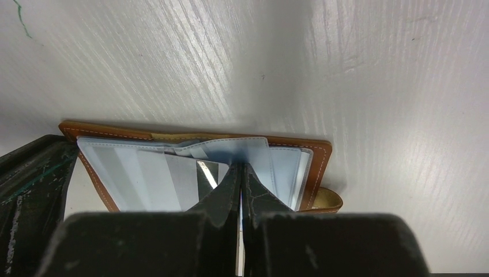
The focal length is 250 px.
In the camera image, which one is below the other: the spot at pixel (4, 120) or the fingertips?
The fingertips
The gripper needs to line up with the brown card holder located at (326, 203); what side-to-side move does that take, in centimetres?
Right by 6.1 cm
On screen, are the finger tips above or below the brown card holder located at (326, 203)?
Above
